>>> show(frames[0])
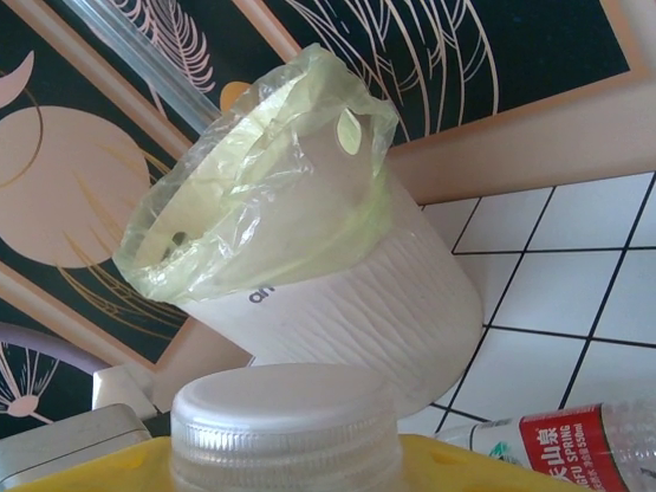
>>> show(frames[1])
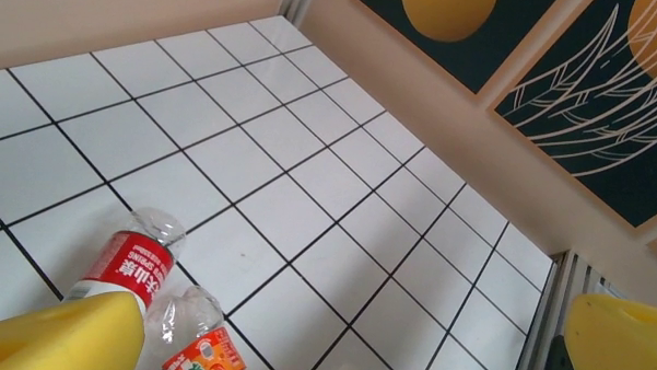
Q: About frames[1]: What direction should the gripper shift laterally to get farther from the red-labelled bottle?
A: right
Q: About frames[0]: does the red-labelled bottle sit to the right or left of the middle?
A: right
